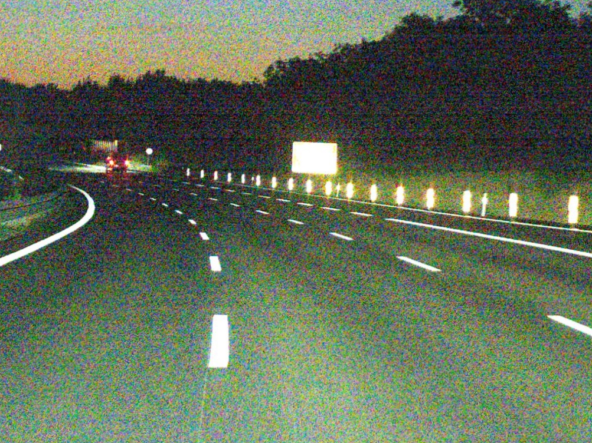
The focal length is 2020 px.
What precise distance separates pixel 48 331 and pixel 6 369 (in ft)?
13.5

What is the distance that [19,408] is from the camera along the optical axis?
44.3ft

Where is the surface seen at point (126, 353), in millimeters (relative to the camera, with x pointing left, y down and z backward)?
(1504, 1165, -18001)

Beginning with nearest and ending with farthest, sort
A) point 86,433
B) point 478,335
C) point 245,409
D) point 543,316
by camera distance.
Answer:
point 86,433 < point 245,409 < point 478,335 < point 543,316

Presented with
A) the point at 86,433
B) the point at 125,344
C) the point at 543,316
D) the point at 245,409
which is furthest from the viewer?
the point at 543,316

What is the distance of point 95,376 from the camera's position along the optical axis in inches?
623

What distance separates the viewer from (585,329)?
21.0 meters

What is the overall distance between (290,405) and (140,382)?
1820 mm

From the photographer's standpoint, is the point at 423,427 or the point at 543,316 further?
the point at 543,316

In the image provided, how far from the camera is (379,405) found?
13964mm

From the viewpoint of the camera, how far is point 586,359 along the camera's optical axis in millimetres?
17528

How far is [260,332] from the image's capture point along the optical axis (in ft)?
67.0

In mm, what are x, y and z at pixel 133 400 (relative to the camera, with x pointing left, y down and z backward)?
(1137, 1247, -14194)

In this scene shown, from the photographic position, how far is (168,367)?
16.6m

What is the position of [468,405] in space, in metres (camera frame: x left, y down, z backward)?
(-1.19, 1.26, -13.97)

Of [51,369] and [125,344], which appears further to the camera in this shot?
[125,344]

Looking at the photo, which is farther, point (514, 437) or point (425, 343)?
point (425, 343)

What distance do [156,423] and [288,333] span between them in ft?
25.3

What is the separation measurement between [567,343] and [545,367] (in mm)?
2318

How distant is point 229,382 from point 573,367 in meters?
3.18

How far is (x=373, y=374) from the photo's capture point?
16118 mm

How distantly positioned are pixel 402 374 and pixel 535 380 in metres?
1.11

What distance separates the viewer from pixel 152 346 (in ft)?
60.6
